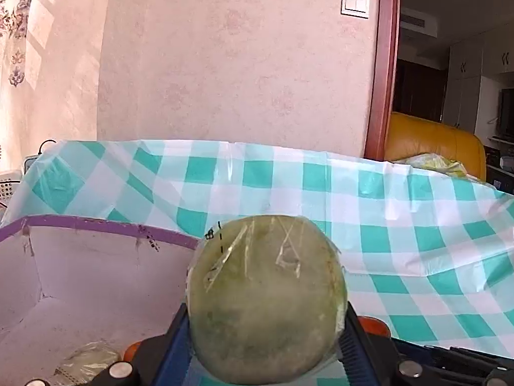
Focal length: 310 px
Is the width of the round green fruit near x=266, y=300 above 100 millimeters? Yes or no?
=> No
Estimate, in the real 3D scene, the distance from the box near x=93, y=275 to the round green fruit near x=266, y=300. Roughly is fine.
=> 301 millimeters
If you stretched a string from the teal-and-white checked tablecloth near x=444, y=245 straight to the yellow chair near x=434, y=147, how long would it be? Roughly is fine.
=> 1133 millimeters
